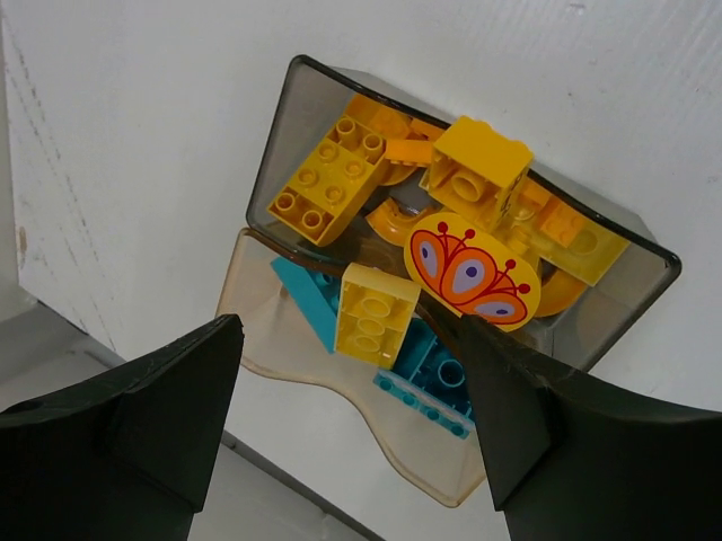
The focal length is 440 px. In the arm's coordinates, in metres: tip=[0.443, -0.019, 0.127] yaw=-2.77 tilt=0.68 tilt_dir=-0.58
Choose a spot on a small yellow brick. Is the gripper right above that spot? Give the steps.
Small yellow brick: pixel (378, 315)
Spot straight below the gripper: (386, 289)
Offset right in the picture ≈ -0.006 m
Offset up in the picture ≈ -0.015 m
Picture right, in the arm's axes = (cos(yaw), sin(yaw)) = (cos(-2.77), sin(-2.77)) = (-0.932, -0.363)
Picture up, in the arm's axes = (-sin(yaw), cos(yaw)) = (0.363, -0.932)
Move = offset right × picture right + offset up × picture up = -0.006 × (-0.932, -0.363) + (-0.015) × (0.363, -0.932) = (0.000, 0.016) m
New position = tip + move = (0.443, -0.019) + (0.000, 0.016) = (0.443, -0.003) m
Length of the move = √(0.000² + 0.016²) = 0.016 m
Lined up (within 0.02 m)? 0.016 < 0.02, so yes
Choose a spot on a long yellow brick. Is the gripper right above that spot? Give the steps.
Long yellow brick: pixel (328, 186)
Spot straight below the gripper: (386, 289)
Offset right in the picture ≈ -0.040 m
Offset up in the picture ≈ 0.036 m
Picture right, in the arm's axes = (cos(yaw), sin(yaw)) = (cos(-2.77), sin(-2.77)) = (-0.932, -0.363)
Picture up, in the arm's axes = (-sin(yaw), cos(yaw)) = (0.363, -0.932)
Move = offset right × picture right + offset up × picture up = -0.040 × (-0.932, -0.363) + 0.036 × (0.363, -0.932) = (0.050, -0.019) m
New position = tip + move = (0.443, -0.019) + (0.050, -0.019) = (0.493, -0.038) m
Length of the move = √(0.050² + (-0.019)²) = 0.053 m
Lined up (within 0.02 m)? 0.053 ≥ 0.02, so no
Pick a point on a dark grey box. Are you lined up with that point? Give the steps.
Dark grey box: pixel (280, 145)
Spot straight below the gripper: (386, 289)
Offset right in the picture ≈ -0.053 m
Offset up in the picture ≈ 0.055 m
Picture right, in the arm's axes = (cos(yaw), sin(yaw)) = (cos(-2.77), sin(-2.77)) = (-0.932, -0.363)
Picture up, in the arm's axes = (-sin(yaw), cos(yaw)) = (0.363, -0.932)
Move = offset right × picture right + offset up × picture up = -0.053 × (-0.932, -0.363) + 0.055 × (0.363, -0.932) = (0.069, -0.032) m
New position = tip + move = (0.443, -0.019) + (0.069, -0.032) = (0.512, -0.051) m
Length of the move = √(0.069² + (-0.032)²) = 0.076 m
Lined up (within 0.02 m)? 0.076 ≥ 0.02, so no
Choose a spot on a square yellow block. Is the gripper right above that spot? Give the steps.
Square yellow block: pixel (484, 170)
Spot straight below the gripper: (386, 289)
Offset right in the picture ≈ 0.034 m
Offset up in the picture ≈ 0.048 m
Picture right, in the arm's axes = (cos(yaw), sin(yaw)) = (cos(-2.77), sin(-2.77)) = (-0.932, -0.363)
Picture up, in the arm's axes = (-sin(yaw), cos(yaw)) = (0.363, -0.932)
Move = offset right × picture right + offset up × picture up = 0.034 × (-0.932, -0.363) + 0.048 × (0.363, -0.932) = (-0.014, -0.057) m
New position = tip + move = (0.443, -0.019) + (-0.014, -0.057) = (0.429, -0.076) m
Length of the move = √((-0.014)² + (-0.057)²) = 0.059 m
Lined up (within 0.02 m)? 0.059 ≥ 0.02, so no
